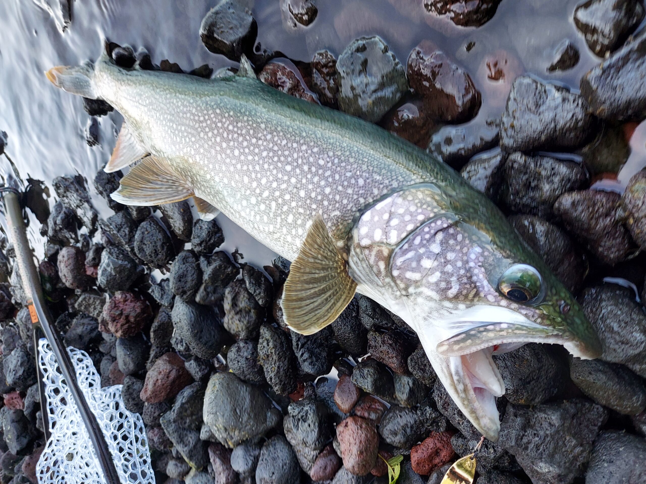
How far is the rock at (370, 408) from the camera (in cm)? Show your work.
Opposite edges: (357, 401), (382, 415)
True size ~ 2.6 cm
Apparent size = sqrt((382 - 357)**2 + (415 - 401)**2) = 29 px
Focal length ~ 470 px
Depth = focal length * true size / apparent size = 470 * 2.6 / 29 = 42.1 cm
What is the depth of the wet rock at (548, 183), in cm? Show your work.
Opposite edges: (504, 185), (587, 184)
True size ~ 6.1 cm
Apparent size = sqrt((587 - 504)**2 + (185 - 184)**2) = 83 px
Depth = focal length * true size / apparent size = 470 * 6.1 / 83 = 34.5 cm
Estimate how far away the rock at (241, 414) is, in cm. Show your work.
Opposite edges: (211, 376), (261, 436)
True size ~ 8.6 cm
Apparent size = sqrt((261 - 211)**2 + (436 - 376)**2) = 78 px
Depth = focal length * true size / apparent size = 470 * 8.6 / 78 = 51.8 cm
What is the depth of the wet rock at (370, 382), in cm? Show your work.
Opposite edges: (351, 375), (394, 393)
True size ~ 4.2 cm
Apparent size = sqrt((394 - 351)**2 + (393 - 375)**2) = 47 px
Depth = focal length * true size / apparent size = 470 * 4.2 / 47 = 42.0 cm
